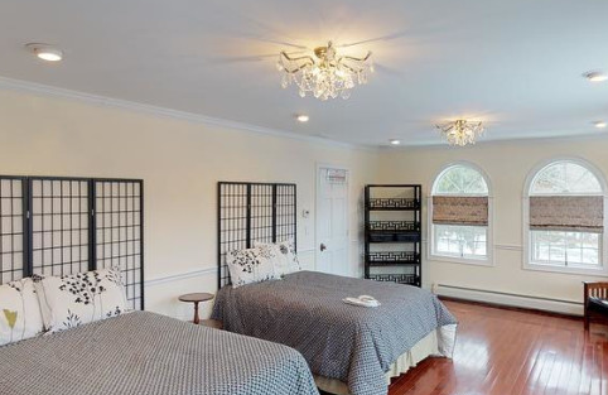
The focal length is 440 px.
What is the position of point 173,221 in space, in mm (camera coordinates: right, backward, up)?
(-1220, -4292, -249)

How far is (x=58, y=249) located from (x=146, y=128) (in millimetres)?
1280

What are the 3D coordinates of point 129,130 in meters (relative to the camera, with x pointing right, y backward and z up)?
(-1.47, -3.99, 0.55)

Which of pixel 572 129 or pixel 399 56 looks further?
pixel 572 129

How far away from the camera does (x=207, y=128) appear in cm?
465

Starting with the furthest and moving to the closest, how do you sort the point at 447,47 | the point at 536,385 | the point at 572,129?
the point at 572,129
the point at 536,385
the point at 447,47

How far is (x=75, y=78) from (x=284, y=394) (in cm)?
252

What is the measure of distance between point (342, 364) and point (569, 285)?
4061mm

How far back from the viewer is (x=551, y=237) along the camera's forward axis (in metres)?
5.88

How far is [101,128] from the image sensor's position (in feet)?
12.5

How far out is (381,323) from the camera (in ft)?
11.3

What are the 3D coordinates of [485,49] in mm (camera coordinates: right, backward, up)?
(1020, -2478, 813)

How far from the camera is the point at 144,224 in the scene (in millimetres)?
4036

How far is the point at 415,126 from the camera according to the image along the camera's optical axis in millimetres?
4992

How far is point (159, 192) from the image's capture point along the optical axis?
4188 mm

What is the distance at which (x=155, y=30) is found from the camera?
2.34 m

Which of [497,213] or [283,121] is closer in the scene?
[283,121]

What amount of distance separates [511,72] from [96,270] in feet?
11.0

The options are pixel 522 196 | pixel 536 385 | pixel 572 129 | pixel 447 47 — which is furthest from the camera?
pixel 522 196

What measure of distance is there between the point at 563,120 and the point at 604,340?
2.51 meters

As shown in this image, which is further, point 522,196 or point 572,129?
point 522,196

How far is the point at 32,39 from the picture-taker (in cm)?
249

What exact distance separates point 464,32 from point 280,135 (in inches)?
136
